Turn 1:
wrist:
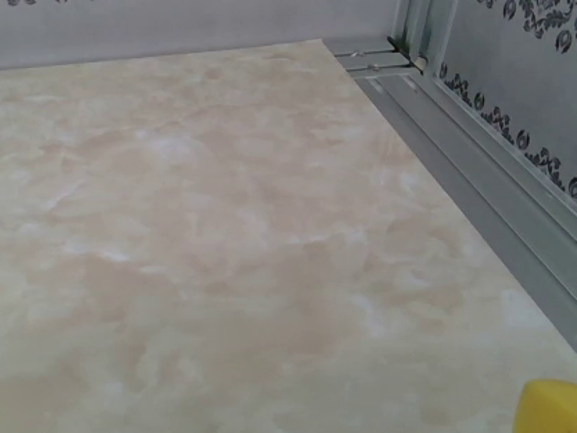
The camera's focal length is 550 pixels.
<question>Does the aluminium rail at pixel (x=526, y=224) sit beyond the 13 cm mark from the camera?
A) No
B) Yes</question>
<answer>B</answer>
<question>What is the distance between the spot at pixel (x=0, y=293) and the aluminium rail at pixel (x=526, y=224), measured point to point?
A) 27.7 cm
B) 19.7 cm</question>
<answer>A</answer>
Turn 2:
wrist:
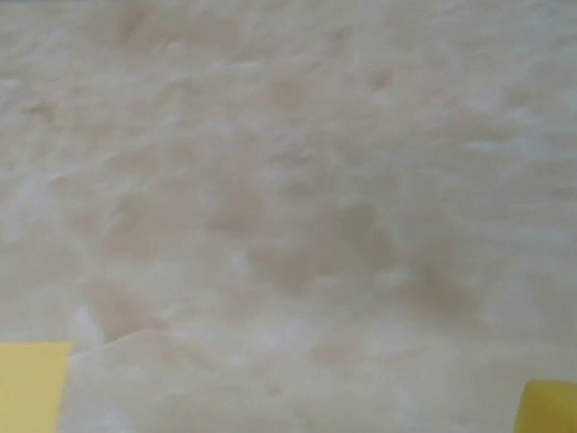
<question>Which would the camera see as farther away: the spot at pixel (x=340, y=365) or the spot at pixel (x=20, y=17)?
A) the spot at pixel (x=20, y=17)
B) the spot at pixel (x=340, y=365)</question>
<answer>A</answer>
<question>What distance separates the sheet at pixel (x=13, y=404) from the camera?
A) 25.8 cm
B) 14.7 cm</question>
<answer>A</answer>
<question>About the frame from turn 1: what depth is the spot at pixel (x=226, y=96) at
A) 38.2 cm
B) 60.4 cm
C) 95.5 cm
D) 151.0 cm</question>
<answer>A</answer>
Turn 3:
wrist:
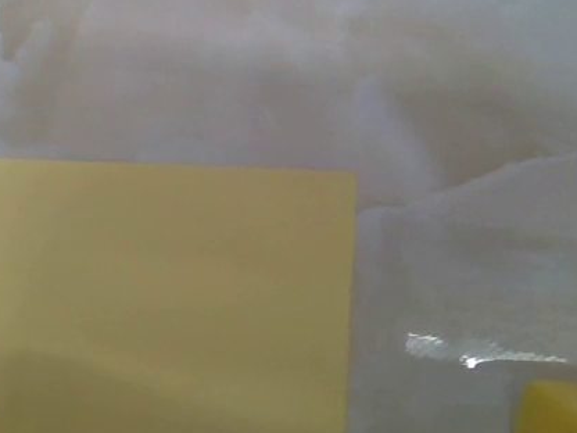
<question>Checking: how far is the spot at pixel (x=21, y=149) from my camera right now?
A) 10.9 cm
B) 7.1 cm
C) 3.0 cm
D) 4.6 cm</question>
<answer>A</answer>
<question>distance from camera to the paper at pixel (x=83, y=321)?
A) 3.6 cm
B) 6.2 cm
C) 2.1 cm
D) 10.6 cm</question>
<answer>D</answer>
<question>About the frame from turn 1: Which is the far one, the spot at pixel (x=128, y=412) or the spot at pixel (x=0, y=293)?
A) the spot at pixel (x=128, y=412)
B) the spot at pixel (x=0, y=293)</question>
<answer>B</answer>
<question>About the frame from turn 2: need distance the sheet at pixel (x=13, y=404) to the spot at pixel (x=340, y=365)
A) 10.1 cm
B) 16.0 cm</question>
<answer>B</answer>
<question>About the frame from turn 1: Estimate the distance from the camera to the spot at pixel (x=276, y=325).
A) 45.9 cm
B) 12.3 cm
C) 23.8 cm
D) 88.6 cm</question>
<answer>C</answer>
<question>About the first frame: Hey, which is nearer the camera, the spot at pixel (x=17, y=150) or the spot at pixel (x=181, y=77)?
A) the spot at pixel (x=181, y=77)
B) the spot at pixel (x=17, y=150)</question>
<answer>B</answer>
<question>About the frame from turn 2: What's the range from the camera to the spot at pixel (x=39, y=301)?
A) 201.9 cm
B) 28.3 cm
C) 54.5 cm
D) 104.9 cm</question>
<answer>B</answer>
